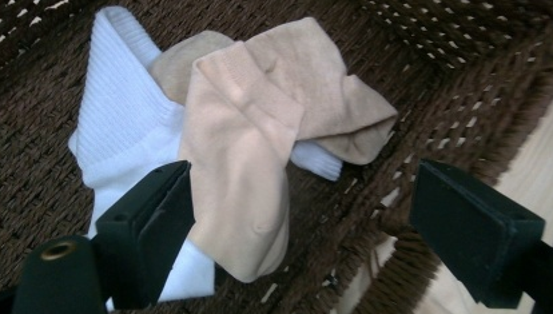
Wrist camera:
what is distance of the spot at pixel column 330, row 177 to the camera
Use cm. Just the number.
21

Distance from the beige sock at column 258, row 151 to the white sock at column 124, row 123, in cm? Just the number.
8

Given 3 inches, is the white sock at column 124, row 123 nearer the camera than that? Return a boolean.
False

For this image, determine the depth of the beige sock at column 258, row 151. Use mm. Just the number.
181

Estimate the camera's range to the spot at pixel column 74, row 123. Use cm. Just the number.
20

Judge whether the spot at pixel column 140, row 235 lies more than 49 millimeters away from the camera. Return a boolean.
True

